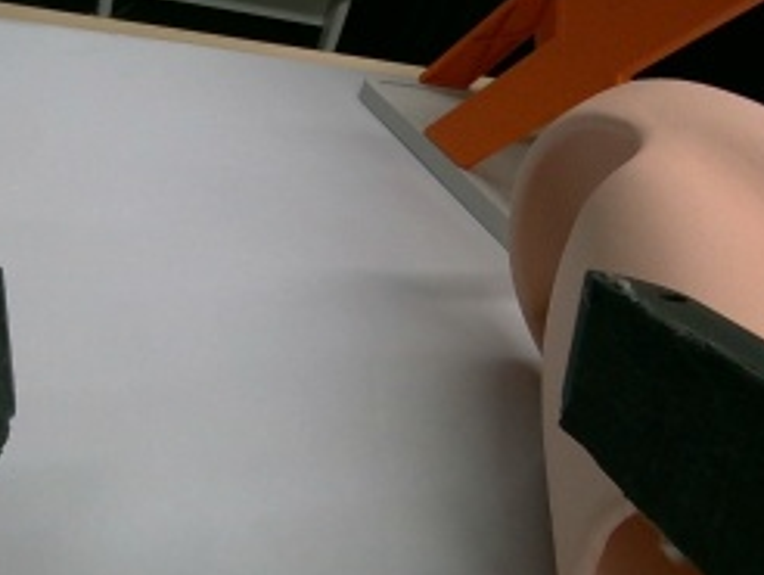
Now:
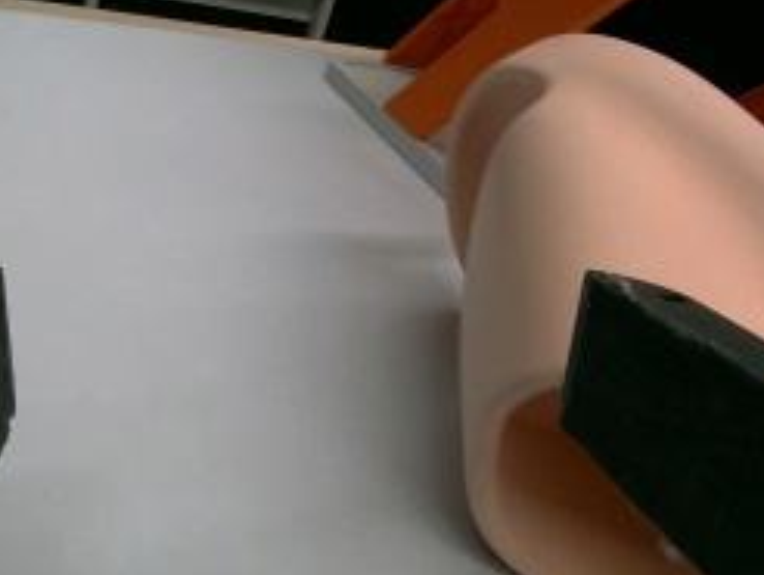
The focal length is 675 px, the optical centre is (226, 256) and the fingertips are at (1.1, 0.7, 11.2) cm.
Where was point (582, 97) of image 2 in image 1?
[681, 152]
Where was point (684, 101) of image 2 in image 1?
out of view
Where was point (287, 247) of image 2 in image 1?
[328, 286]
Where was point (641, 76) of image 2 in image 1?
[744, 129]
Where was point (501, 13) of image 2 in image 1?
[559, 42]
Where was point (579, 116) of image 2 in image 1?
[677, 171]
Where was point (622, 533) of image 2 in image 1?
out of view
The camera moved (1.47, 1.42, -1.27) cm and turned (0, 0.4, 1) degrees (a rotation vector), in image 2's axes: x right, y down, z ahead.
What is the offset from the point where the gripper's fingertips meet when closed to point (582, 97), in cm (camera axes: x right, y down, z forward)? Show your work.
In image 1: (681, 152)
Lens distortion: small
Corrected for the turn = (681, 152) rotated by (0, -0.4, -1) degrees = (672, 145)
Disparity in x = 672 − 582 = 90 px
Pixels from centre = 672 − 226 = 446 px
Depth = (focal length × move right − pixels from centre × move ahead) / disparity = (675 × 1.47 − 446 × (-1.27)) / 90 = (992.25 − (-566.42)) / 90 = 1558.67 / 90 = 17.3 cm
Right of the camera = (x − centre x) × depth / focal length = (582 − 226) × 17.3 / 675 = 9.1 cm
Down from the camera = (y − centre y) × depth / focal length = (97 − 256) × 17.3 / 675 = -4.1 cm
From the fingertips = (right, down, depth) − fingertips = (9.1, -4.1, 17.3) − (1.1, 0.7, 11.2) = (8.0, -4.8, 6.1) cm
Would the fingertips close on that exact spot? no
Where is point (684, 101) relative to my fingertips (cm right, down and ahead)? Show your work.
In image 1: out of view, so can't triangulate
Depth by eye ≈ 16.6 cm
Right of the camera ≈ 11.4 cm
Down from the camera ≈ -3.9 cm
From the fingertips = (right, down, depth) − fingertips = (11.4, -3.9, 16.6) − (1.1, 0.7, 11.2) = (10.3, -4.6, 5.4) cm
Would the fingertips close on that exact spot? no
